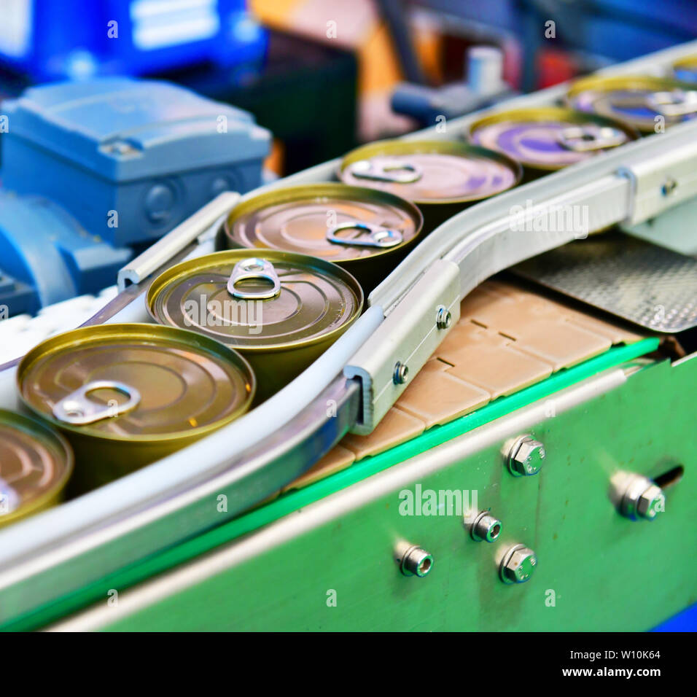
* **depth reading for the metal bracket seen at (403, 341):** 0.626 metres.
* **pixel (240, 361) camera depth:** 0.611 metres.
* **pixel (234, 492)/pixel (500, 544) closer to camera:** Pixel (234, 492).
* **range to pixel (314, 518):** 0.606 metres.
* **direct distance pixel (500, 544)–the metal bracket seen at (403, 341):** 0.097 metres.
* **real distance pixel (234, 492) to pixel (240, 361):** 0.057 metres.
